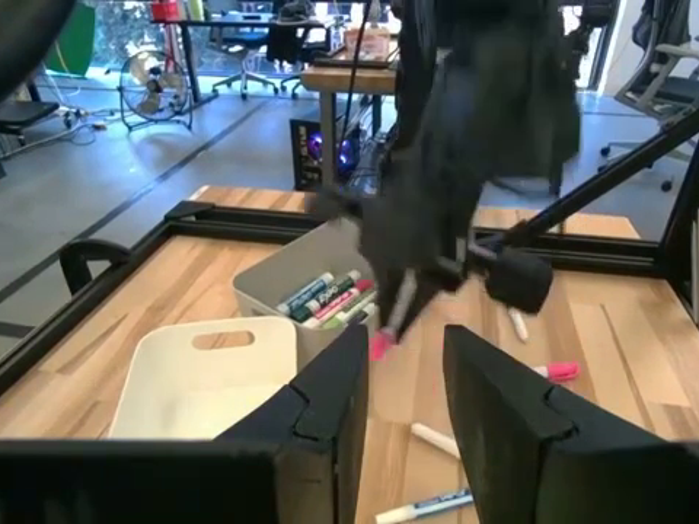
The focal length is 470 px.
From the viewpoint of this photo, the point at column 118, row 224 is 2.656 meters away.
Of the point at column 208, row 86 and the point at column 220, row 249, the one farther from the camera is the point at column 208, row 86.
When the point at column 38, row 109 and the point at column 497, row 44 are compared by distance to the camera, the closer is the point at column 497, row 44.
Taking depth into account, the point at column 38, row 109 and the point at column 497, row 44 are 4.444 meters apart.
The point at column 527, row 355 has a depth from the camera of 0.511 meters.
